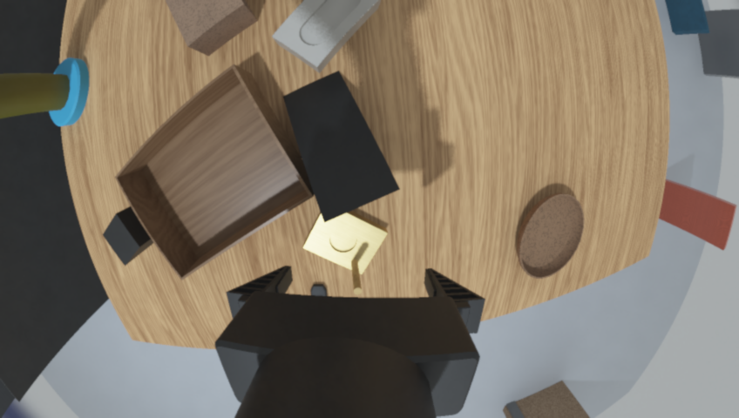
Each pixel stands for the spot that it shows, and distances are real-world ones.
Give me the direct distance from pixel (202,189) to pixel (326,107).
0.151 meters
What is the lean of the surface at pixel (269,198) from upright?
90 deg
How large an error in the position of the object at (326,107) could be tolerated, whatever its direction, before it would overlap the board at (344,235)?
0.005 meters
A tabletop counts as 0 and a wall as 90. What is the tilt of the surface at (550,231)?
0 deg
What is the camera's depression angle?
72 deg
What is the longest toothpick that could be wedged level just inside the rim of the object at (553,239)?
0.109 meters
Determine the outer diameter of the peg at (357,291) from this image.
0.007 meters
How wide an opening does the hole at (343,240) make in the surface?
0.026 meters
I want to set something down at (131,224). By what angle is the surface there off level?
90 deg
